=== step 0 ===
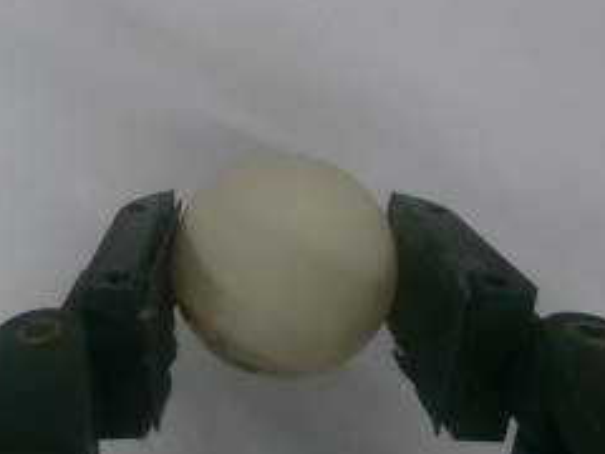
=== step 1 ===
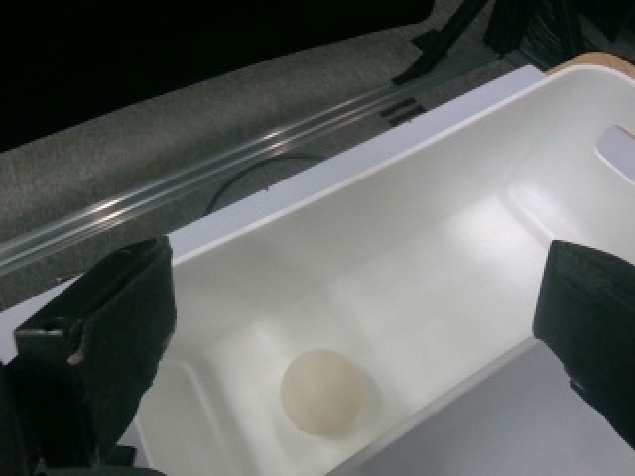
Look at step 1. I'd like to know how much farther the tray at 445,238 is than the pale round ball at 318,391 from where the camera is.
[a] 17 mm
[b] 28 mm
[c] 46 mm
c
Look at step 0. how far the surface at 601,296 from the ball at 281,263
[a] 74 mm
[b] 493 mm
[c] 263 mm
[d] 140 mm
d
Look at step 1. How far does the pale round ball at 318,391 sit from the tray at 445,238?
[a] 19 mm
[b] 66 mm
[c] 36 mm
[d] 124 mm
d
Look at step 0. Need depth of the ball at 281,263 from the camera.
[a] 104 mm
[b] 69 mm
b
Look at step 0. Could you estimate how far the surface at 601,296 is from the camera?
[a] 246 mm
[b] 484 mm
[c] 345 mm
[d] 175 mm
d
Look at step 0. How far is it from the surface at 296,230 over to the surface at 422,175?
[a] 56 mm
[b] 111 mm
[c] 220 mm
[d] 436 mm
b
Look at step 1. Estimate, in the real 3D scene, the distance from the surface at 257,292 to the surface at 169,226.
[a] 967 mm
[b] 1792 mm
a
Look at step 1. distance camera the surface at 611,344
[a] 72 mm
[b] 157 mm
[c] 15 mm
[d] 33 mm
a
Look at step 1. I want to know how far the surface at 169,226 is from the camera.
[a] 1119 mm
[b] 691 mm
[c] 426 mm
a
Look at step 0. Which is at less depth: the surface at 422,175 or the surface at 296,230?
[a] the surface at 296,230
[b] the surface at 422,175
a
